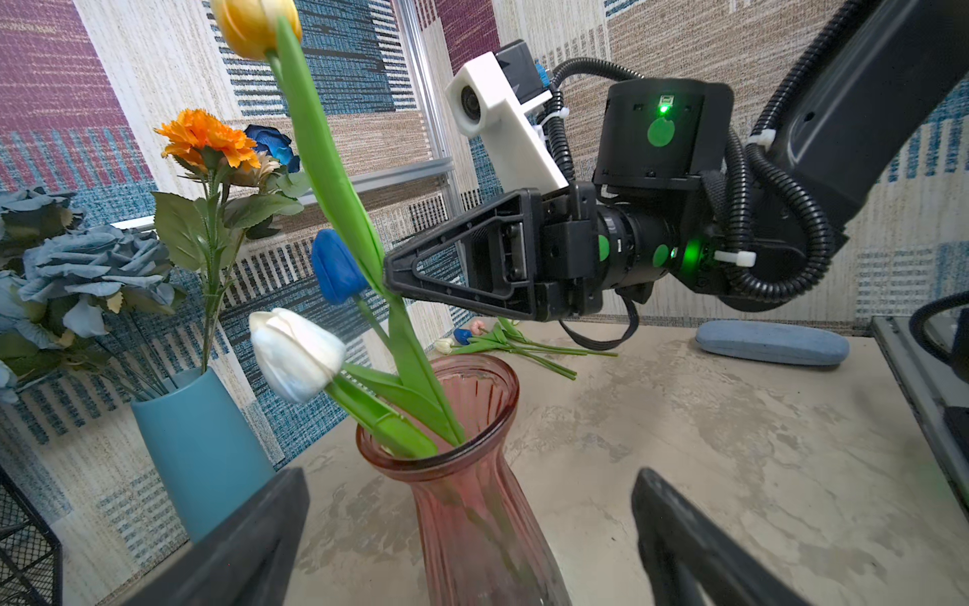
- If the two objects were slid sideways until they lined up along the camera's line of sight, which would be blocked from view, the white tulip located at (301, 354) or the big green leaf located at (179, 225)?
- the big green leaf
- Suppose the image is a map with north at the top. Is the white tulip located at (301, 354) north of the blue vase located at (207, 453)?
- yes
- Suppose a fan blew on the big green leaf located at (179, 225) from the side that faces away from the centre of the picture. Which way would it get pushed, right or left?
- right
